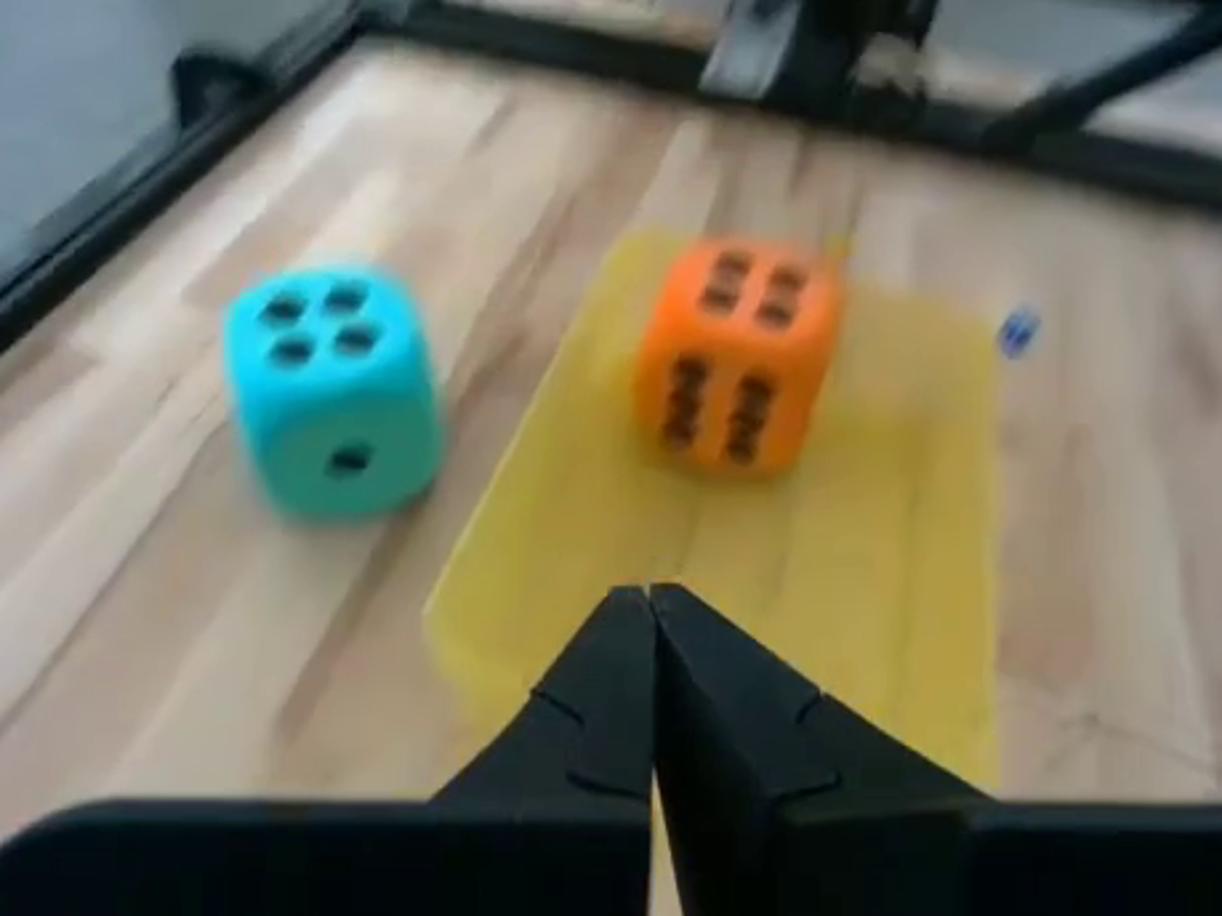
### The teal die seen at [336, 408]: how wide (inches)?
I'd say 3.0in.

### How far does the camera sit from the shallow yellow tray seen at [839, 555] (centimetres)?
The shallow yellow tray seen at [839, 555] sits about 39.4cm away.

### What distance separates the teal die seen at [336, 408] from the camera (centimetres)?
It's about 33.7cm away.

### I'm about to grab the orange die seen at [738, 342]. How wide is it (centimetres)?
About 7.8cm, judging by the image.

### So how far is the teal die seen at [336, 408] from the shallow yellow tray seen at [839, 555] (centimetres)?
23.0cm or so.

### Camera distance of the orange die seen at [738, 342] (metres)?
0.362m from the camera.

